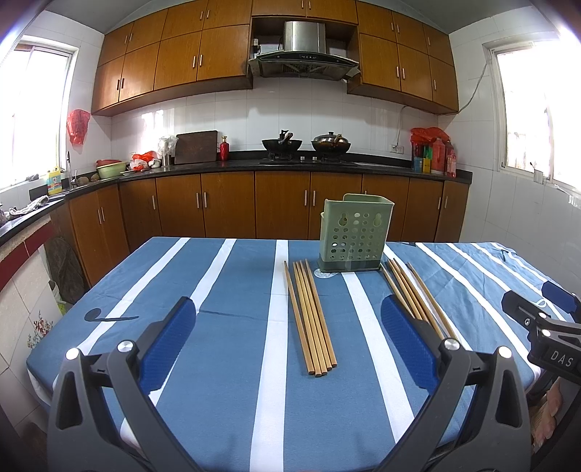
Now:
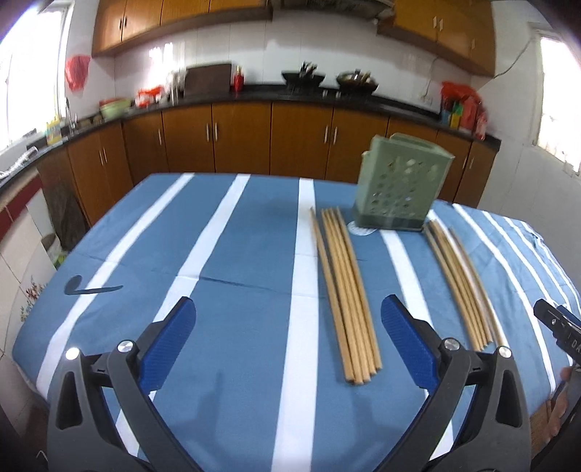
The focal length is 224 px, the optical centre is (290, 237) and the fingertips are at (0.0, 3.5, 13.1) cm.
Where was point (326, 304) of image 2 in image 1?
[293, 325]
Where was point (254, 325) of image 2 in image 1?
[239, 340]
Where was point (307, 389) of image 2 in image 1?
[278, 379]
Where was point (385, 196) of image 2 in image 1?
[341, 245]
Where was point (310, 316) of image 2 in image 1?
[281, 334]
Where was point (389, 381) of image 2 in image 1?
[343, 373]
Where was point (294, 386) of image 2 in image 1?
[269, 380]
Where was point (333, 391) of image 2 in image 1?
[299, 381]
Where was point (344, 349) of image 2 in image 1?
[307, 353]
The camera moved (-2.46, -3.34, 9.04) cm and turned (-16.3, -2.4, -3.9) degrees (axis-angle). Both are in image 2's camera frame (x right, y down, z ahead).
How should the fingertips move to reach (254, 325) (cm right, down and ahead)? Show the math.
Match in image 1: (239, 340)
Lens distortion: too large to triangulate
Depth ~ 19.5 cm
Right of the camera ~ -3.4 cm
Down from the camera ~ 8.2 cm
Offset = (right, down, depth) - fingertips = (-3.4, 8.2, 19.5) - (0.0, 3.5, 13.1) = (-3.4, 4.7, 6.4) cm
Between the fingers? no
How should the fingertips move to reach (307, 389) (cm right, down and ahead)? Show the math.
Match in image 1: (278, 379)
Lens distortion: significant, but it mostly cancels in the depth
Corrected for the turn = (278, 379) rotated by (16.3, 2.4, 3.9) degrees = (282, 301)
Parallax in y = 301 - 389 = -88 px
Pixels from centre = 301 - 237 = 64 px
Depth = (focal length * move down - pixels from centre * move ahead) / parallax = (224 * (-3.34) - 64 * 9.04) / (-88) = (-748.16 - 578.56) / (-88) = -1326.72 / (-88) = 15.1 cm
Right of the camera ~ 1.4 cm
Down from the camera ~ 12.4 cm
Offset = (right, down, depth) - fingertips = (1.4, 12.4, 15.1) - (0.0, 3.5, 13.1) = (1.4, 8.9, 2.0) cm
Between the fingers? no
